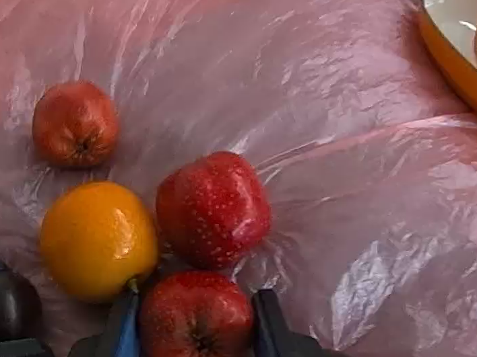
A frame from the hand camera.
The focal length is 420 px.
the separate red apple at pixel (212, 208) width across: 3.2 centimetres
depth to the separate red apple at pixel (212, 208): 11.6 centimetres
the orange at pixel (96, 238) to the separate red apple at pixel (212, 208) straight line: 3.4 centimetres
